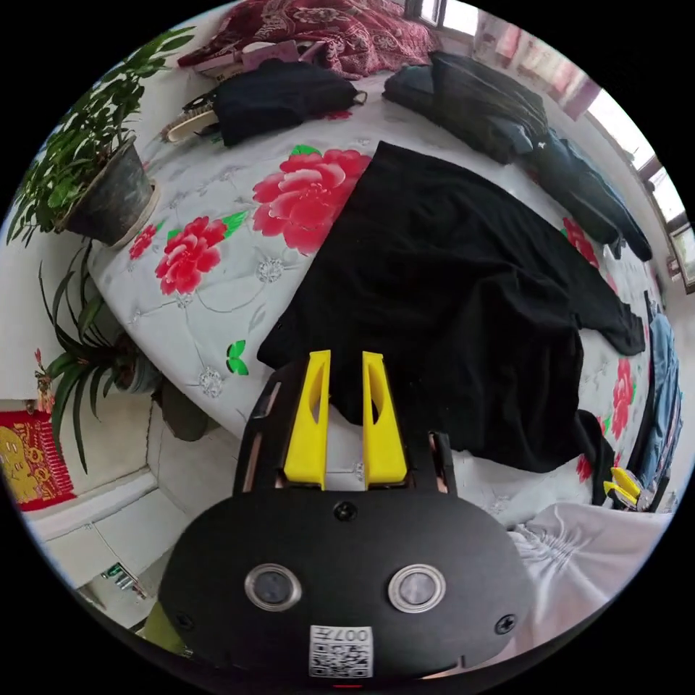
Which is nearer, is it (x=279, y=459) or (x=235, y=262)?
(x=279, y=459)

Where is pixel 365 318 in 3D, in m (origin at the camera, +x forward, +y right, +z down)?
(0.194, 0.015, -0.032)

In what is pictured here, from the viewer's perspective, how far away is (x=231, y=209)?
0.688 ft

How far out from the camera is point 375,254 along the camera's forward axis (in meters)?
0.20

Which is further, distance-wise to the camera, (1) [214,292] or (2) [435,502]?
(1) [214,292]

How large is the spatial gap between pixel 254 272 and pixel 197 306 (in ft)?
0.27

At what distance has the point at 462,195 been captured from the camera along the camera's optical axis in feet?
0.67

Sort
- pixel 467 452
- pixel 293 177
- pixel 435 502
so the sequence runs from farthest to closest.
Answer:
pixel 293 177 → pixel 467 452 → pixel 435 502

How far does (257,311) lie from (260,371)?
6.2 centimetres

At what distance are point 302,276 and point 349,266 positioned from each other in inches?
1.96

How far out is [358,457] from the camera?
17.7 cm

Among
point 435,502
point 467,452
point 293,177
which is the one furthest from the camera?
point 293,177

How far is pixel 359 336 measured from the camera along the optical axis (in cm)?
19.1

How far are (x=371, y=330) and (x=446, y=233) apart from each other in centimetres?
15.6

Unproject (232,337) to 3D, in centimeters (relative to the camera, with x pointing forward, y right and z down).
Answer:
(19.0, -12.1, -1.6)

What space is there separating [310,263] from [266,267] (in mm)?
50

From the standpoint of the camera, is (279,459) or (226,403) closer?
(279,459)

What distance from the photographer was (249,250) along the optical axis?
203mm

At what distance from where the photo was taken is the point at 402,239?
0.20 meters

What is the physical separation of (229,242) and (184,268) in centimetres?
7.3

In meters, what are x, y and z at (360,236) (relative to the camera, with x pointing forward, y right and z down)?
(0.196, 0.012, -0.123)

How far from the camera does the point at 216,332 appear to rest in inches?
7.49

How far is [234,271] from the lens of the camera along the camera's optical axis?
0.20 metres
